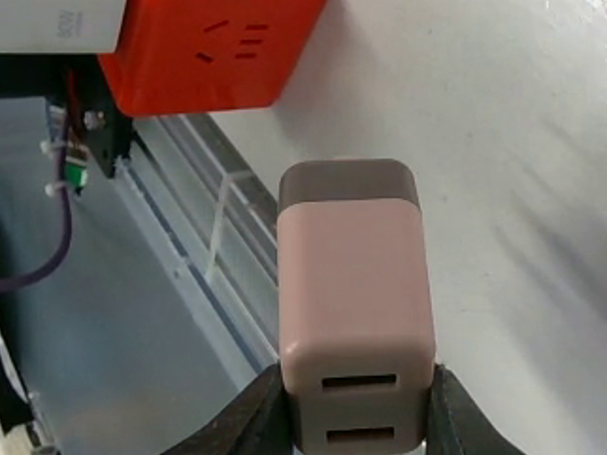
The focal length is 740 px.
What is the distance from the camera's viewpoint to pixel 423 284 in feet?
0.417

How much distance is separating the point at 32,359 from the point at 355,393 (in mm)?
773

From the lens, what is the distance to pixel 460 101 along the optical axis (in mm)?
200

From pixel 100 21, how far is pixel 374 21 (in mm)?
80

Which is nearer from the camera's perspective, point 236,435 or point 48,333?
point 236,435

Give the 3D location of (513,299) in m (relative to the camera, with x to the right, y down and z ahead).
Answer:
(0.057, 0.019, 0.194)

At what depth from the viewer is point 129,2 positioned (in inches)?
9.12

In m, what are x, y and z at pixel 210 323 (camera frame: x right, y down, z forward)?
(-0.045, 0.047, 0.367)

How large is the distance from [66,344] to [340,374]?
1.931 ft

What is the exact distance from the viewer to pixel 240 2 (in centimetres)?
23.2

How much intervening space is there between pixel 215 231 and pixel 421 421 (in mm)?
230

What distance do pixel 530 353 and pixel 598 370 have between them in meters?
0.022

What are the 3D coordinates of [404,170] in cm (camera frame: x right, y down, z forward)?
(1.9, -1.1, 14.2)

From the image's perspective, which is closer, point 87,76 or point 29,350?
point 87,76

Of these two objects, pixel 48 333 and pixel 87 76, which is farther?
pixel 48 333

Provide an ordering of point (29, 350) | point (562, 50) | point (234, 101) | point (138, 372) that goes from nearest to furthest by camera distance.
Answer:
point (562, 50) → point (234, 101) → point (138, 372) → point (29, 350)

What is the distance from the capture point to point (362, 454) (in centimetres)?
9.5

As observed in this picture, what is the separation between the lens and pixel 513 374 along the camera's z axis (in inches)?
7.80

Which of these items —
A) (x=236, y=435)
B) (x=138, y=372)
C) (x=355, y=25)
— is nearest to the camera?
(x=236, y=435)

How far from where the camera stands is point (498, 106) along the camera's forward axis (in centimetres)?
18.8

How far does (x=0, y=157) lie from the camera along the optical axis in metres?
0.753

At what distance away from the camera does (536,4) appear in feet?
0.568

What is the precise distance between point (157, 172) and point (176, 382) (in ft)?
0.402
